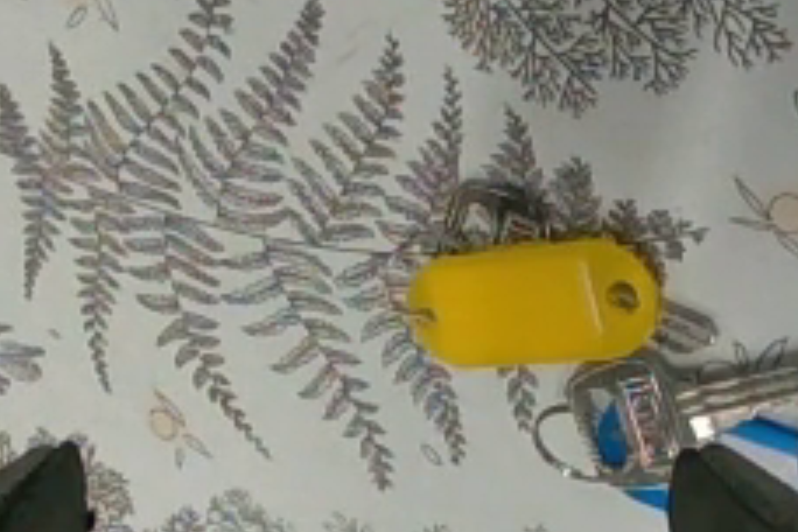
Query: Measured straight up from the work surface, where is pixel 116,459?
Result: 0.0 centimeters
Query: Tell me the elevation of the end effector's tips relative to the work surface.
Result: 10.1 centimeters
